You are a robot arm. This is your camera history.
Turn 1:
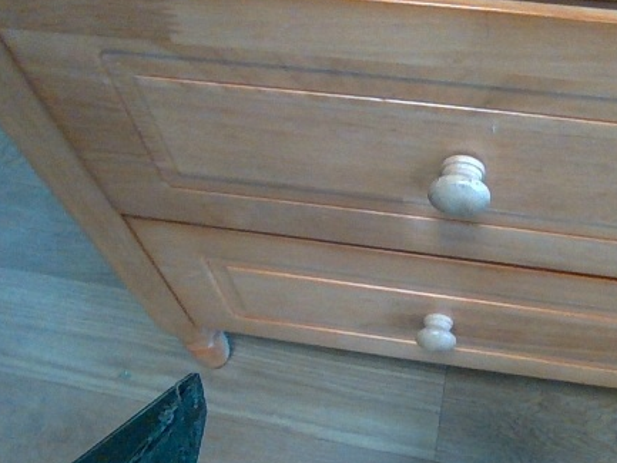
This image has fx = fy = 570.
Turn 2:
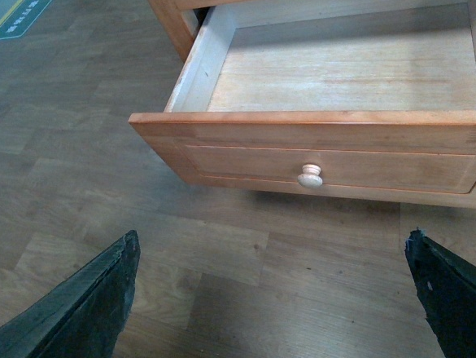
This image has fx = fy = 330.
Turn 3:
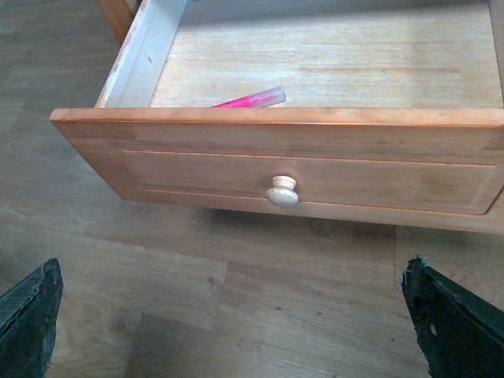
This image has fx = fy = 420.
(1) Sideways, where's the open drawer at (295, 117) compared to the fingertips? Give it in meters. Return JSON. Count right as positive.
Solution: {"right_m": 0.058}
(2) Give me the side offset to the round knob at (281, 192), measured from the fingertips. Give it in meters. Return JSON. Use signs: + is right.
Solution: {"right_m": 0.060}
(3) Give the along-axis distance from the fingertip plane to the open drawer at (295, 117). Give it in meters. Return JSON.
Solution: {"answer_m": 0.170}
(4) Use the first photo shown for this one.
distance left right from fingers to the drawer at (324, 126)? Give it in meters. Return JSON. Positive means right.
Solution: {"right_m": -0.032}
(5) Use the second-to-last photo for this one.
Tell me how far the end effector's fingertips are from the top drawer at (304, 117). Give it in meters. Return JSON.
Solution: {"answer_m": 0.183}
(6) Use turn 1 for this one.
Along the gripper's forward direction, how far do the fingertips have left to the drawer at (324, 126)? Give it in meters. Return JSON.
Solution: {"answer_m": 0.151}
